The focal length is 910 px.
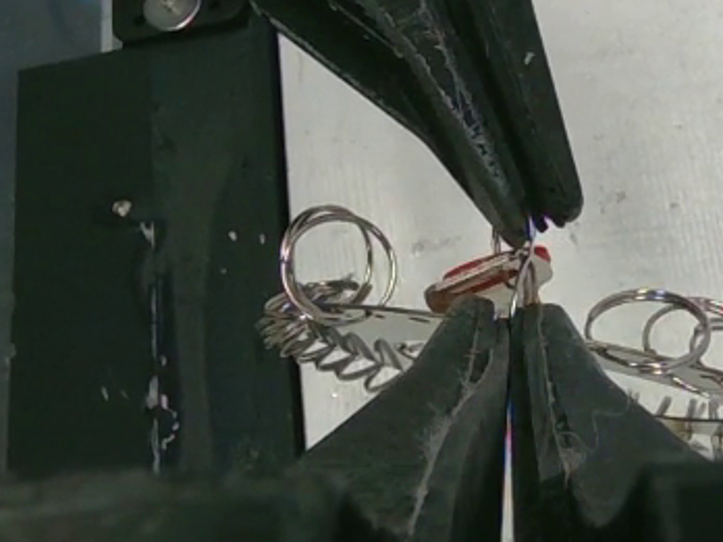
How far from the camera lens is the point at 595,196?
39.1 centimetres

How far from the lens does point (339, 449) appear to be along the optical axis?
8.8 cm

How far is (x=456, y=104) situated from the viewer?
0.469 feet

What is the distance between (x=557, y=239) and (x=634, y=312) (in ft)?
0.15

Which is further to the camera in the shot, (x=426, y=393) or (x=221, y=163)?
(x=221, y=163)

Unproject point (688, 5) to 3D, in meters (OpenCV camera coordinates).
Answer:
(0.153, -0.125, 0.399)

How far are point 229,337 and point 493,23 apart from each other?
0.30m

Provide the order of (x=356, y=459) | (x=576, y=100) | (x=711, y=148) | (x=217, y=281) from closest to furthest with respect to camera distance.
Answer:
(x=356, y=459), (x=711, y=148), (x=576, y=100), (x=217, y=281)

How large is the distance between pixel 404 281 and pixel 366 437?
12.51 inches

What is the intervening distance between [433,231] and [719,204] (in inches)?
5.04

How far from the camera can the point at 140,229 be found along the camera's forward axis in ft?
1.47

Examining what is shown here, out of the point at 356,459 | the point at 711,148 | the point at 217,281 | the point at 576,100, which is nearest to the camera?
the point at 356,459

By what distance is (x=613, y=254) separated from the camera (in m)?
0.38

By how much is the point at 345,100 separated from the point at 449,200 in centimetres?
7.4

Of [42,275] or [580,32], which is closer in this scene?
[580,32]

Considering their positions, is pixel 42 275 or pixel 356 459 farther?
pixel 42 275

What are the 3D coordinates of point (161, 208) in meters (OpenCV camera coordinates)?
(-0.092, -0.030, 0.449)

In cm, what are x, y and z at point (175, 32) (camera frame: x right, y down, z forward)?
(-9.1, -12.1, 46.9)

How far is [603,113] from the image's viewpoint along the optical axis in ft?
1.31

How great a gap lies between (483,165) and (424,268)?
258 millimetres

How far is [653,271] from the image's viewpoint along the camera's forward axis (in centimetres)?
37.5

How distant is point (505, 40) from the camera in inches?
5.53

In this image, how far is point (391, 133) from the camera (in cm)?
42.7
